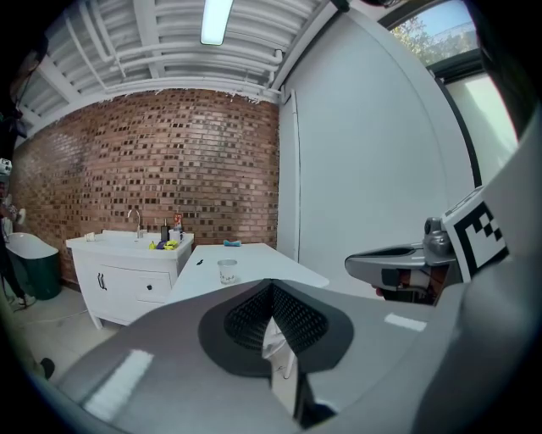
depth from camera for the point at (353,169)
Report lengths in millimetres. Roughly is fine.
~572mm
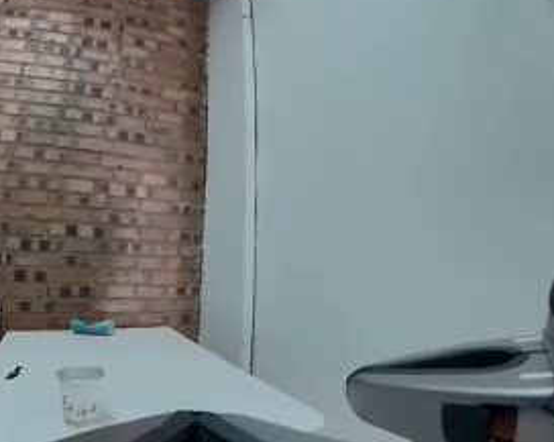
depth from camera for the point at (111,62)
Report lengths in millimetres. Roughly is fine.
~1156mm
